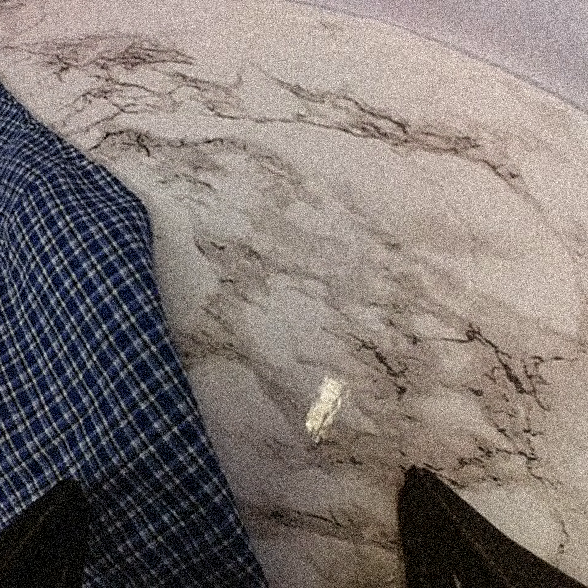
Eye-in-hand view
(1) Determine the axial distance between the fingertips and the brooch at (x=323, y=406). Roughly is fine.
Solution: The brooch at (x=323, y=406) is 22mm ahead.
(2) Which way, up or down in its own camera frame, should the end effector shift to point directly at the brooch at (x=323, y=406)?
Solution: Should be up.
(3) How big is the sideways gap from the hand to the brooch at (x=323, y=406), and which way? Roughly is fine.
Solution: Something like 22mm to the right.
